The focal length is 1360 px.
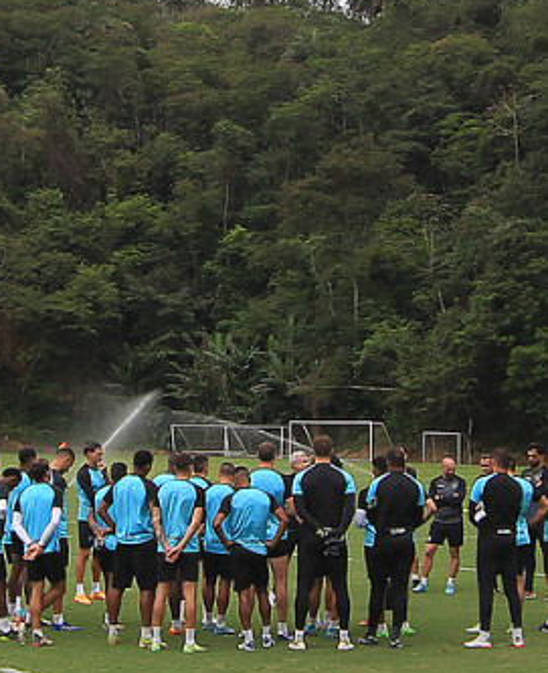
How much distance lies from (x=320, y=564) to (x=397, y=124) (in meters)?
59.4

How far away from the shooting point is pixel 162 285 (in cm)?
7057

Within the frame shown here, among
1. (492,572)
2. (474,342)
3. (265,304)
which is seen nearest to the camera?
(492,572)

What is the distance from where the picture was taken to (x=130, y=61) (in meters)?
80.6

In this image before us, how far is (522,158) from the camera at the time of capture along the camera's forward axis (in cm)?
6444

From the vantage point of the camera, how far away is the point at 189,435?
5910 cm

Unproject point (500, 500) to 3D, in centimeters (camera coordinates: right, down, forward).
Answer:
(217, 157, 1292)

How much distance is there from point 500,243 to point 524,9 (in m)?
19.8

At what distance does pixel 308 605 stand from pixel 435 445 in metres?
45.2

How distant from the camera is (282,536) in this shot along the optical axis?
13516 millimetres

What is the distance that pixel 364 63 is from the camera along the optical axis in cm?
7210

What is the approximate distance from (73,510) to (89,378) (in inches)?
1552

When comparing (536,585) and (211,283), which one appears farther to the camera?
(211,283)

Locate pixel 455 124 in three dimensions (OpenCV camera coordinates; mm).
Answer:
(9131, -10623, 68786)

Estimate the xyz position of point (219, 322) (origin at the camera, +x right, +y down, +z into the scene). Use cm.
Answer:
(-277, -71, 6906)

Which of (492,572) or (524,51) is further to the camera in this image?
(524,51)

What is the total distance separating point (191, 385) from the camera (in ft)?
215

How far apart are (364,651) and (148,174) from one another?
65163 mm

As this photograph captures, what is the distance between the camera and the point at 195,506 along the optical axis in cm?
1279

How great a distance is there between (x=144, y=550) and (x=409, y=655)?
271cm

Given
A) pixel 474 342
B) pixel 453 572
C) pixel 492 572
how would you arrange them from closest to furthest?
pixel 492 572 → pixel 453 572 → pixel 474 342

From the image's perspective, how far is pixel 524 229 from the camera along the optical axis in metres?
57.6
